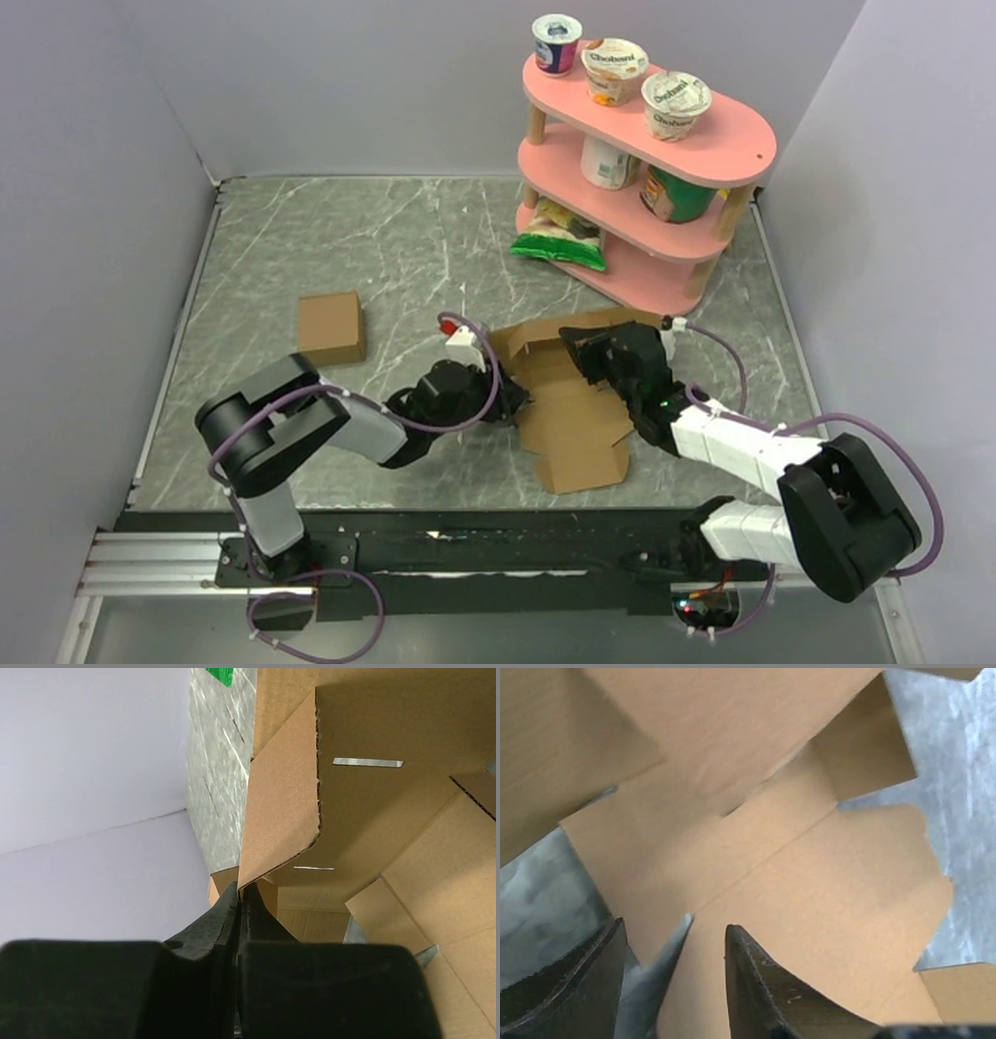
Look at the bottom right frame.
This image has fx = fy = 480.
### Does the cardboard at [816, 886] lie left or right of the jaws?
To reach the cardboard at [816, 886], the hand has to go right.

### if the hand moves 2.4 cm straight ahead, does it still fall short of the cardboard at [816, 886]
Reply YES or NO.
YES

